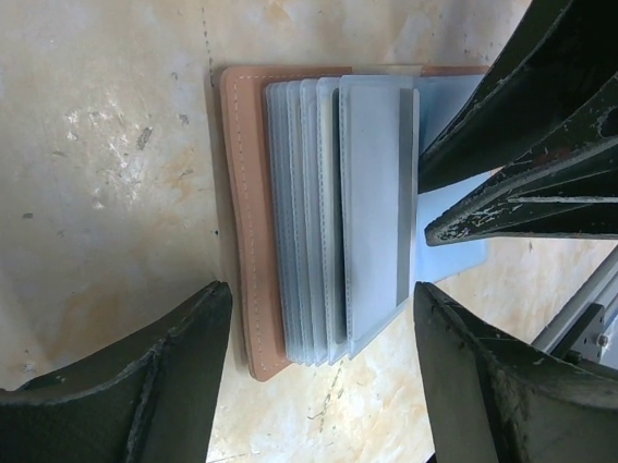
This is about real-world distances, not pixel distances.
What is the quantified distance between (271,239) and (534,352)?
0.298 feet

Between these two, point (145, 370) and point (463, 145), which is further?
point (463, 145)

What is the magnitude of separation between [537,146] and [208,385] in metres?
0.123

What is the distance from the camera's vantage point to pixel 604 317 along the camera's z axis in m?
0.445

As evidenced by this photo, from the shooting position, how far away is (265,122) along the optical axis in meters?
0.148

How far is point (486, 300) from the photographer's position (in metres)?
0.288

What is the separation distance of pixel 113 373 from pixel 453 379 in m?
0.069

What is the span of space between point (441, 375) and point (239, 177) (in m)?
0.081

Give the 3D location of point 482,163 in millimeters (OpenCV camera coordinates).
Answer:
(72, -28, 193)

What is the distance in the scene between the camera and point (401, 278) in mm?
188

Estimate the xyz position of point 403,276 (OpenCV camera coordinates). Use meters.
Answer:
(0.038, 0.018, 0.189)

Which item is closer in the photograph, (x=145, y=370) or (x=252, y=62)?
(x=145, y=370)

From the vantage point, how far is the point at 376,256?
0.555 feet

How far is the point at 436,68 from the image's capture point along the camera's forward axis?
0.211 m

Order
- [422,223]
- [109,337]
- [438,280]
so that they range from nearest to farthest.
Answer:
[109,337], [422,223], [438,280]

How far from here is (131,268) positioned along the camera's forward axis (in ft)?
0.434

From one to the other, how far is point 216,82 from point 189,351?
0.079m

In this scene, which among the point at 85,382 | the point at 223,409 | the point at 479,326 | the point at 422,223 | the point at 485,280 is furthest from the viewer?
the point at 485,280

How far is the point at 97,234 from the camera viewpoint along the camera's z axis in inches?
4.90

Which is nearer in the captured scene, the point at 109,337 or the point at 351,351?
the point at 109,337

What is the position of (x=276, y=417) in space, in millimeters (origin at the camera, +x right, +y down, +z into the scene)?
(-13, 72, 182)

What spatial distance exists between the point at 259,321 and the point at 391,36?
122 mm

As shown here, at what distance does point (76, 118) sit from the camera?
0.116 m
